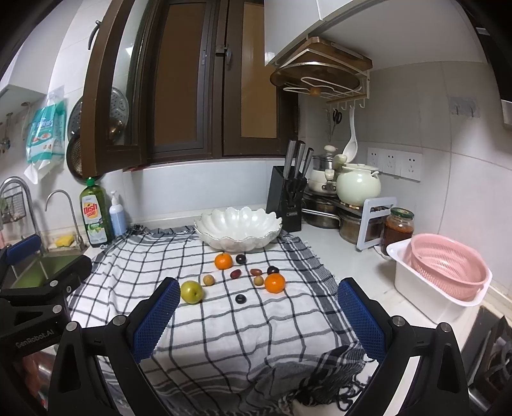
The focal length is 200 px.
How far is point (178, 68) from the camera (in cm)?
65.7
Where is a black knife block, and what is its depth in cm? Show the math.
Position in the image: (283, 201)
Opposite edges: (282, 227), (289, 174)
Apparent size = sqrt((289 - 282)**2 + (227 - 174)**2) = 53 px
Actual size ~ 19.0 cm
Depth = focal length * actual size / apparent size = 200 * 19.0 / 53 = 71.7 cm
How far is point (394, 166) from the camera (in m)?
0.56
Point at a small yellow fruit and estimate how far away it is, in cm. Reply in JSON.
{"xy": [208, 280], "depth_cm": 42.1}
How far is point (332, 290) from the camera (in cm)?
40.2
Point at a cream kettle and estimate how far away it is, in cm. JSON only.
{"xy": [358, 182], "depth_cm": 53.9}
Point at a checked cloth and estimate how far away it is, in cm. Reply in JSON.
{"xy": [223, 357], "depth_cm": 25.8}
